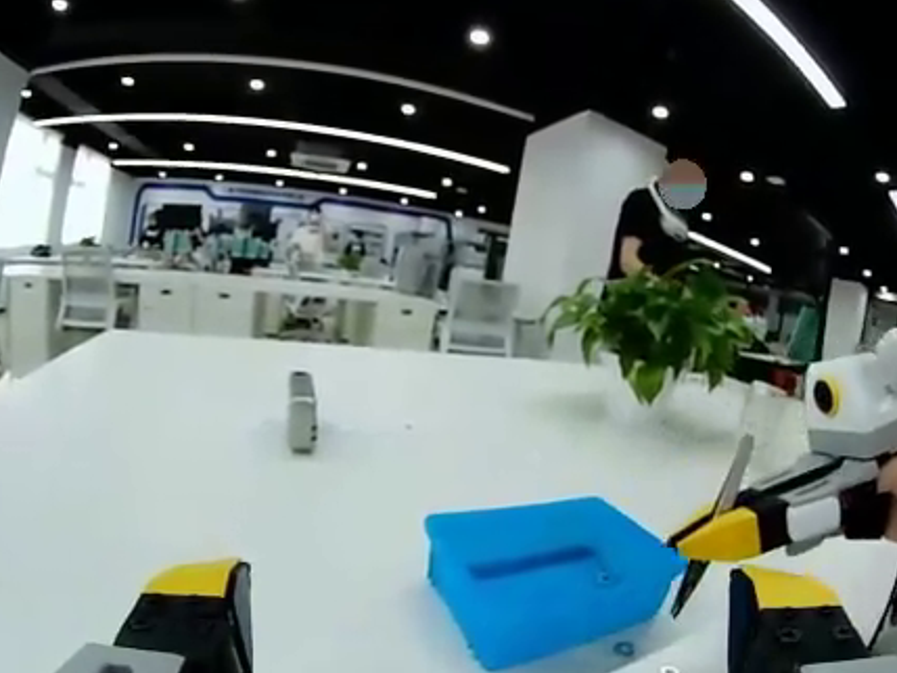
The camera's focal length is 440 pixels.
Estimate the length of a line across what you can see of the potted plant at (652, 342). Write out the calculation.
Physical size ~ 21.1 cm
Edge pixels: (635, 276), (664, 390)
Size in the image = sqrt((664 - 635)**2 + (390 - 276)**2) = 118 px
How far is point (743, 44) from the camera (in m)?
1.824
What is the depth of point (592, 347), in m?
0.832
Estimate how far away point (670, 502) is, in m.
0.496
